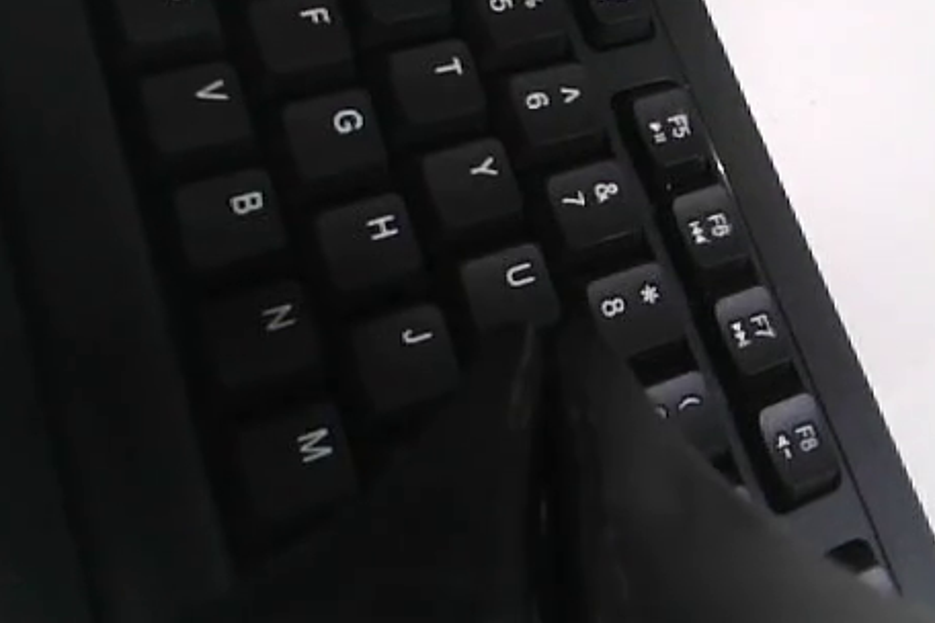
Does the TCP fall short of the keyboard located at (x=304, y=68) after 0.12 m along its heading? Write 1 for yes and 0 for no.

0

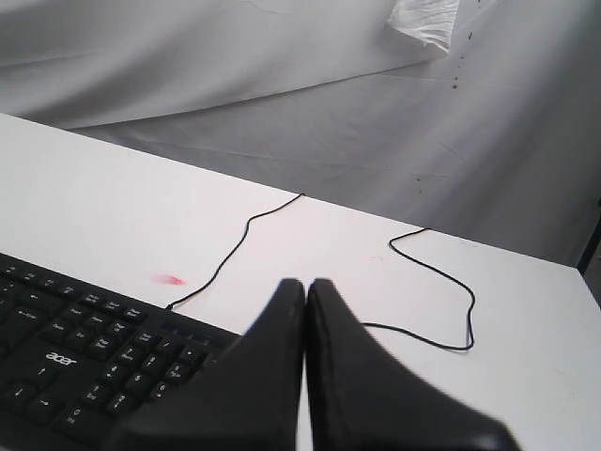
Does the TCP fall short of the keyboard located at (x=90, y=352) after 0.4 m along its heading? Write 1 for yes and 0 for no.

0

